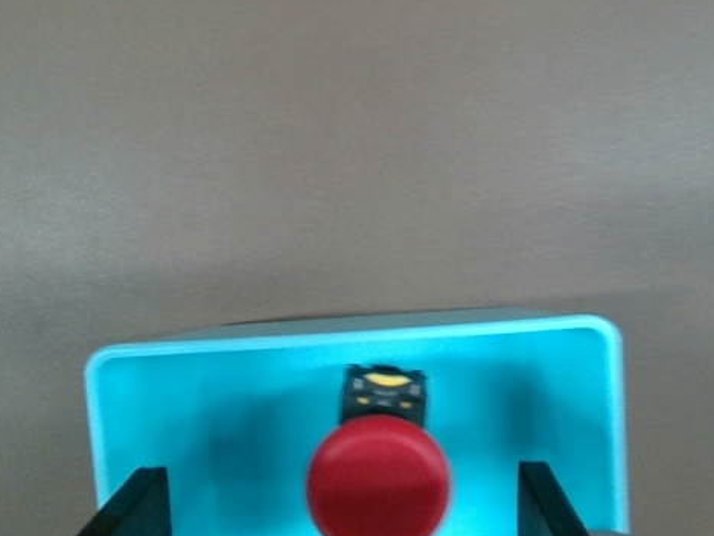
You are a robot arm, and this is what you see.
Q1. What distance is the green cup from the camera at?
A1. Can't see any green cup.

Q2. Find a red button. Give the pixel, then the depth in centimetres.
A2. (379, 489), 14.8 cm

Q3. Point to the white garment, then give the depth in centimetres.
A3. Not in the image.

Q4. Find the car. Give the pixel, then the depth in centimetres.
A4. Not in the image.

